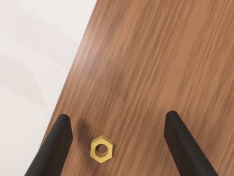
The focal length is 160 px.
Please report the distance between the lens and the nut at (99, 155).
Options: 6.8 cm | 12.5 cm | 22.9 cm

12.5 cm

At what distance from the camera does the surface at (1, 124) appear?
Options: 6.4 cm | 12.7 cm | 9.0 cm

12.7 cm

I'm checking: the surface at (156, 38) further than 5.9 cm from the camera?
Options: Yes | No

Yes

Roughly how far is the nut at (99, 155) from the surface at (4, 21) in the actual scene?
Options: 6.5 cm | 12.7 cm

12.7 cm

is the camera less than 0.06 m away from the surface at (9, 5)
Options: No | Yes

No

